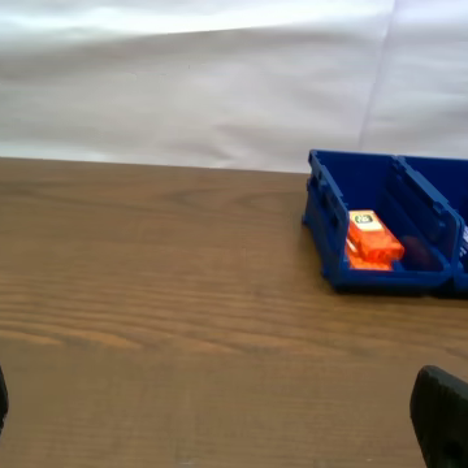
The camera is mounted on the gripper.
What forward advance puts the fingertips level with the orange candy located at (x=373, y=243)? Approx. 27.9cm.
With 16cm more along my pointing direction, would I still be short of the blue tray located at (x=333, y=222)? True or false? True.
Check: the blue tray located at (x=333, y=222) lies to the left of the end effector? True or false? False.
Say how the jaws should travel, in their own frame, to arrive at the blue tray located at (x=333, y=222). 10.6cm to the right, then 9.3cm down, then 29.6cm forward.
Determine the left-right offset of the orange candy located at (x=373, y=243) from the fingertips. 14.1cm to the right.
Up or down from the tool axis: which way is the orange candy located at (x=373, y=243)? Down.
